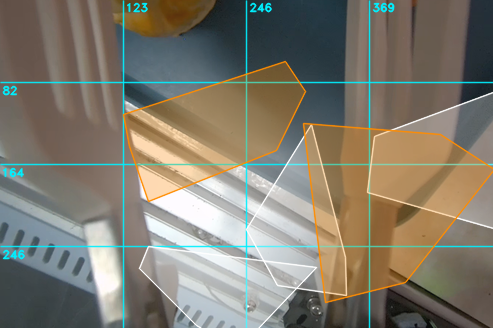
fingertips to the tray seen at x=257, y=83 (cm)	10.5
